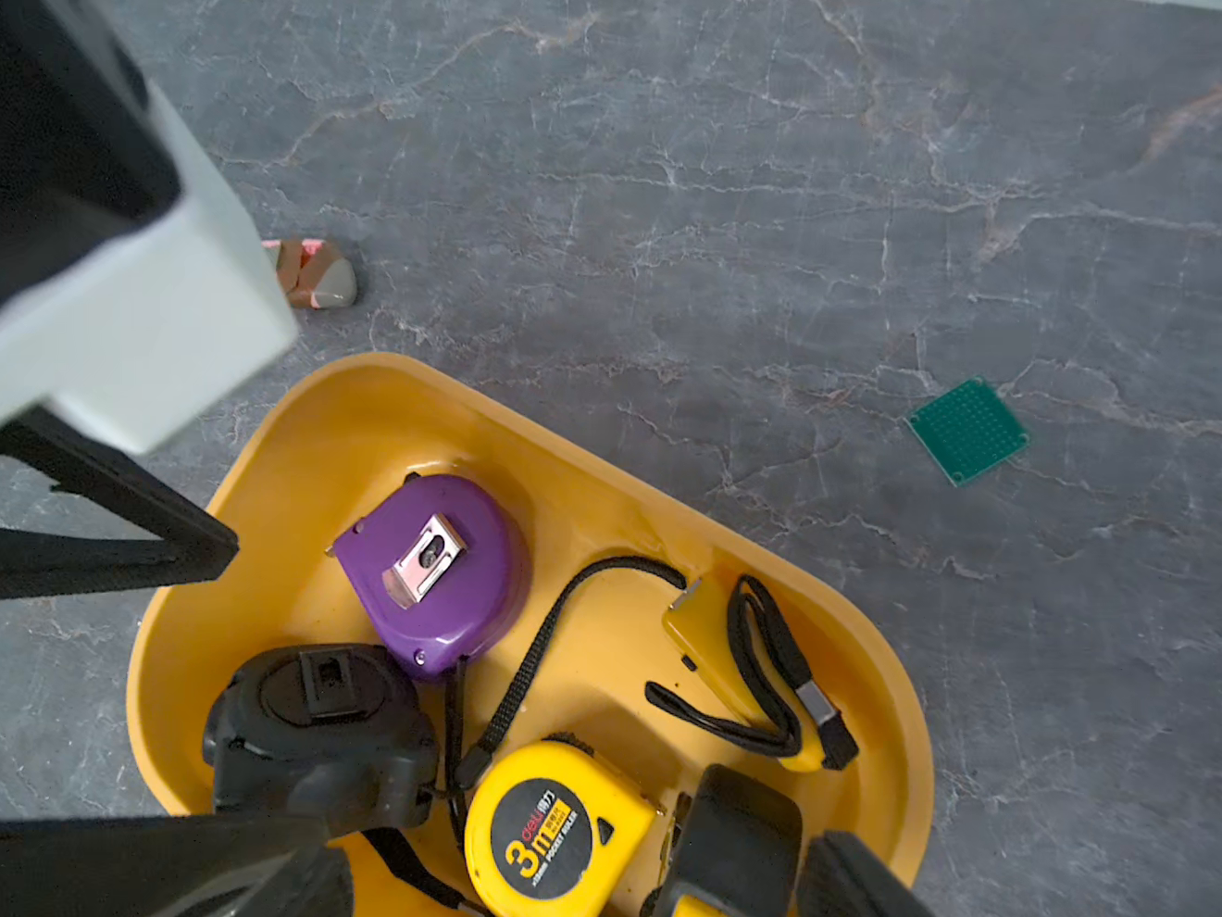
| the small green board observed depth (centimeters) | 22.8 |
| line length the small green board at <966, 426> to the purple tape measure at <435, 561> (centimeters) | 20.3 |
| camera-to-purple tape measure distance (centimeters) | 24.1 |
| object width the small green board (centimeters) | 3.0 |
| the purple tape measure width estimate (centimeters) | 6.4 |
